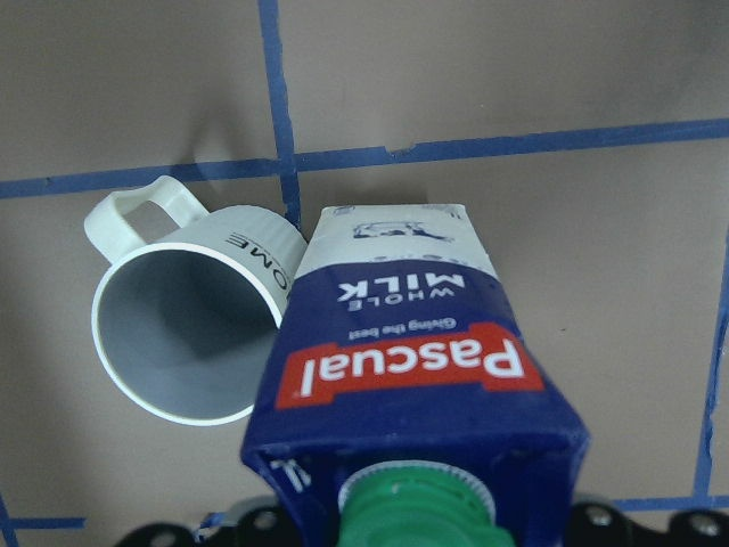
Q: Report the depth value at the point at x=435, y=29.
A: Around 26.4 centimetres.
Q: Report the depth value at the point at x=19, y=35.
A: Around 27.5 centimetres.
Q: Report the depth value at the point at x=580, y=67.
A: Around 26.7 centimetres.
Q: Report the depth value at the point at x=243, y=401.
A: Around 23.6 centimetres.
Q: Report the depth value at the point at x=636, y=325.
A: Around 30.8 centimetres.
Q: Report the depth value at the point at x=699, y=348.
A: Around 31.0 centimetres.
